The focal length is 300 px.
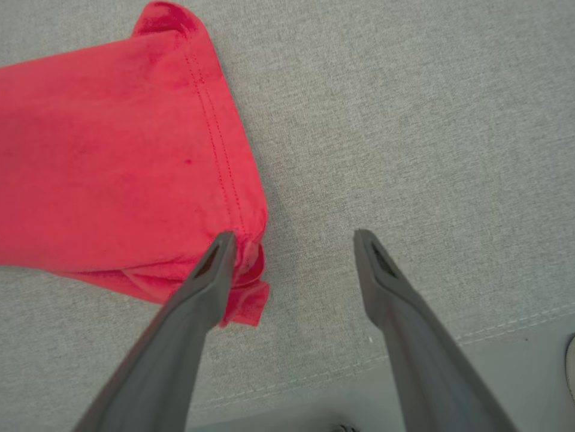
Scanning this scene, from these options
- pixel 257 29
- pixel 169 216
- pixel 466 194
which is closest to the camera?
pixel 169 216

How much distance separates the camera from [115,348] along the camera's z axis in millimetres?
173

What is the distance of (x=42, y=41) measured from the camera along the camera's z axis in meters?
0.20

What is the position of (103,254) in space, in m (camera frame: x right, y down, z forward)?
(-0.091, 0.019, 0.144)

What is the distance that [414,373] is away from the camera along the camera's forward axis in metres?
0.06

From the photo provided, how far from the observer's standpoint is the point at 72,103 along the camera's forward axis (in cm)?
15.4

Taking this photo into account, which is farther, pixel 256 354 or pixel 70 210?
pixel 256 354

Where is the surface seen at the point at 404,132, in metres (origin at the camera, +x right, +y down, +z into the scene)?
(0.067, -0.048, 0.171)

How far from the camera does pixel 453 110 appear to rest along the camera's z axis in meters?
0.17

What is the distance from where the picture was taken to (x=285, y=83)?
0.591ft

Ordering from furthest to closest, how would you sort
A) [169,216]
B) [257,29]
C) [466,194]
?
[257,29] > [466,194] > [169,216]

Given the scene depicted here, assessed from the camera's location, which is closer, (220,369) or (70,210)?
(70,210)

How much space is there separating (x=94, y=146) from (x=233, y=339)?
5.10 inches

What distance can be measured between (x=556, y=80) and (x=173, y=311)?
0.24 metres

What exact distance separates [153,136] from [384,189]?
0.13 meters

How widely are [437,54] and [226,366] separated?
225mm

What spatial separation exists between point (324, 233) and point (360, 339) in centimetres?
6.3

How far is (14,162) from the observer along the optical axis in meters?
0.15

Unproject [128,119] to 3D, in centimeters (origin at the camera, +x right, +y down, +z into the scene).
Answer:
(-8.4, -5.1, 15.4)

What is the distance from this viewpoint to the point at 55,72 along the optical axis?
0.507 ft

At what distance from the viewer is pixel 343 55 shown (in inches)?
7.12

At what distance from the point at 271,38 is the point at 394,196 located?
4.94 inches
